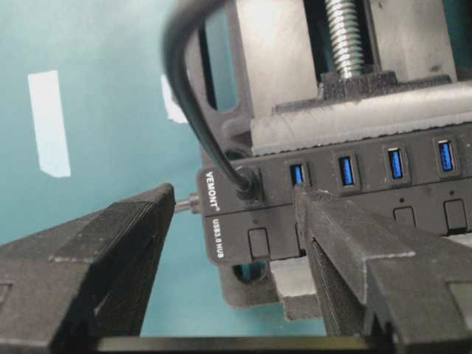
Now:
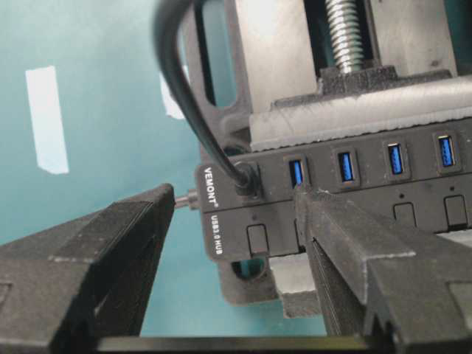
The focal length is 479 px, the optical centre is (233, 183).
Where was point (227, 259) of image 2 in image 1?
[228, 262]
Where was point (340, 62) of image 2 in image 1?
[340, 67]
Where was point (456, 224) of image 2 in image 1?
[455, 228]
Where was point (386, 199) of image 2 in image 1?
[386, 203]
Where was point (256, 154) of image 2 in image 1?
[257, 158]
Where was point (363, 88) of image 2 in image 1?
[363, 93]
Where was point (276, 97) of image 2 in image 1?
[277, 102]
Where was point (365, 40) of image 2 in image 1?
[365, 45]
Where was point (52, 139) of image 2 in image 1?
[54, 142]
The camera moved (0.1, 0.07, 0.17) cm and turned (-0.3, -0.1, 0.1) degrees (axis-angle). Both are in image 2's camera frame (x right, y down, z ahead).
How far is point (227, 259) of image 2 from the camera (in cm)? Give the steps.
Match in image 1: (228, 262)
Lens distortion: small
Corrected for the turn = (228, 262) rotated by (0.3, 0.1, -0.1) degrees = (229, 259)
Shift in x = 229 - 227 = 2 px, too small to triangulate
Depth by eye ≈ 20.7 cm
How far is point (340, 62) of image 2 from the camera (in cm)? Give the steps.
Match in image 1: (340, 67)
Lens distortion: small
Corrected for the turn = (340, 67) rotated by (0.3, 0.1, -0.1) degrees = (341, 64)
Shift in y = 64 - 62 = 2 px, too small to triangulate
Depth by eye ≈ 21.8 cm
